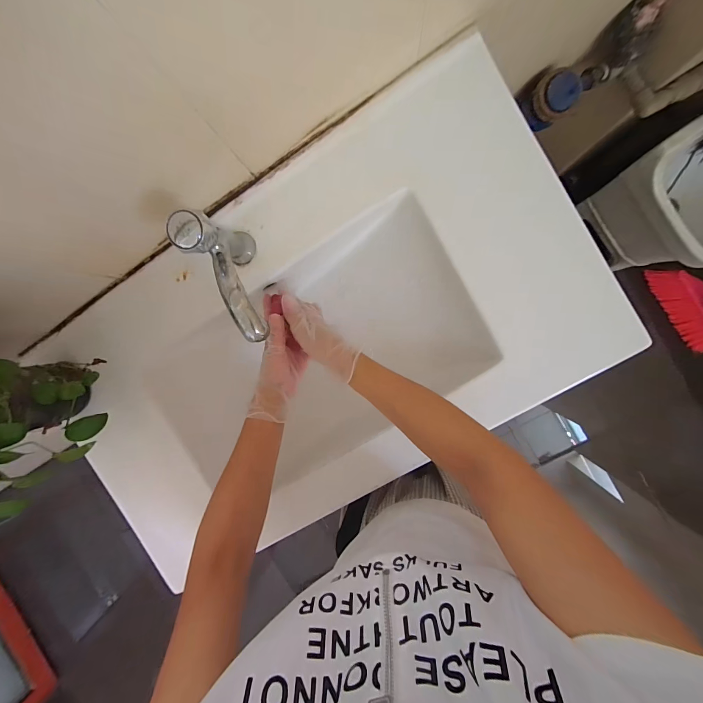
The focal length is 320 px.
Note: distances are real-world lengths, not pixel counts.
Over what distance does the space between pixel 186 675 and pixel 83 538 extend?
1.894 m

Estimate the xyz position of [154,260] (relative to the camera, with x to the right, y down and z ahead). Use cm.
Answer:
(-28.3, -13.1, 45.5)

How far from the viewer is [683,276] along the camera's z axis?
103.8cm

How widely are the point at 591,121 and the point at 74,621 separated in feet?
8.617

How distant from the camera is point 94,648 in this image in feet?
4.740

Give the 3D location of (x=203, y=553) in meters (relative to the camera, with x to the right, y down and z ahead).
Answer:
(-0.158, 0.215, 0.337)

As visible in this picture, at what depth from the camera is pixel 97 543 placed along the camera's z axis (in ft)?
5.206

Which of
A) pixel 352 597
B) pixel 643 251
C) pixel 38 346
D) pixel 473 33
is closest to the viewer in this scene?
pixel 352 597

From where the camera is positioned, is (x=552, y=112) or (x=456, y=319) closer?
(x=456, y=319)

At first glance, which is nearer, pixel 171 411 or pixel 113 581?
pixel 171 411

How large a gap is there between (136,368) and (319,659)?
0.451 m

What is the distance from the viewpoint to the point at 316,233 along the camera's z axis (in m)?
0.480

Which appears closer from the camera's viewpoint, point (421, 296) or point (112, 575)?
point (421, 296)

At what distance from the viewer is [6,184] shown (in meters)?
0.433

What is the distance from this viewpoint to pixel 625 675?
152 mm

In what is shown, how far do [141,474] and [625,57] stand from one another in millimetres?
1099

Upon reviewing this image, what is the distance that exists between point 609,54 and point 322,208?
63.8 cm

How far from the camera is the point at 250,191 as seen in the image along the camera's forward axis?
43.2 cm

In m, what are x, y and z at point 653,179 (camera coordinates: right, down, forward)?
(0.697, -0.398, 0.731)

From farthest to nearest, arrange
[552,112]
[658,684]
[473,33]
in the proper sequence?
[552,112] > [473,33] > [658,684]

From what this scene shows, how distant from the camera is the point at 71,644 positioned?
140.6cm

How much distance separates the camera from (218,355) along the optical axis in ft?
1.538

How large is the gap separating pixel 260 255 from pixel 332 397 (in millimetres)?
246
